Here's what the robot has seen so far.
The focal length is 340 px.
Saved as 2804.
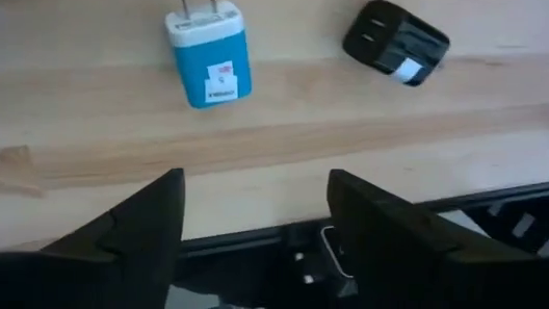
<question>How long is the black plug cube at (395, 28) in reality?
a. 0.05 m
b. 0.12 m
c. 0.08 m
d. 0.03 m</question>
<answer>a</answer>
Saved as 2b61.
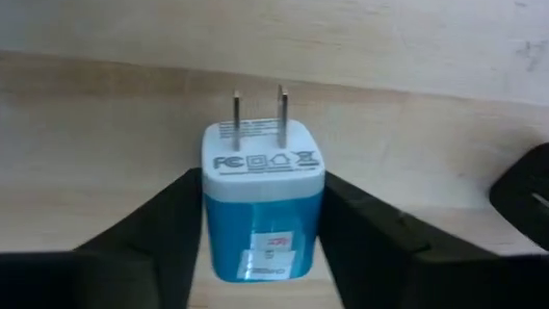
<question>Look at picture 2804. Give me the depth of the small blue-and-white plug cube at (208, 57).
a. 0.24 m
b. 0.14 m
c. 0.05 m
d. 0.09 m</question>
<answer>b</answer>
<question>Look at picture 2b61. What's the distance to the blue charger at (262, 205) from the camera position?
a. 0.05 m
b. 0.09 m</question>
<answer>b</answer>
